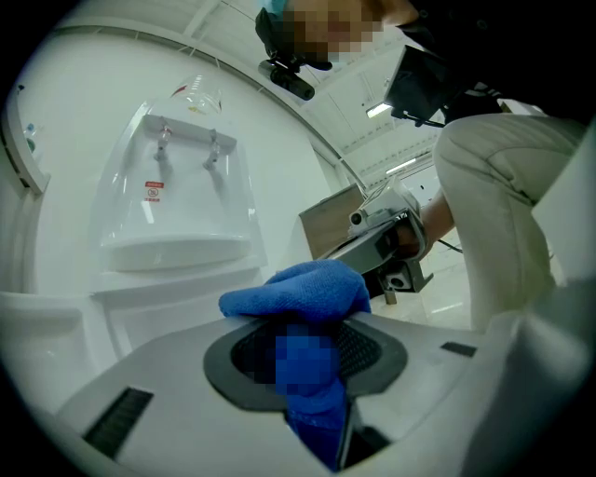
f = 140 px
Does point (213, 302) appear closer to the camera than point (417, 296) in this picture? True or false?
true

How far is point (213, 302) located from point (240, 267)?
8 centimeters

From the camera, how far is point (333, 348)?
8 centimeters

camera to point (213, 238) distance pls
18 centimeters

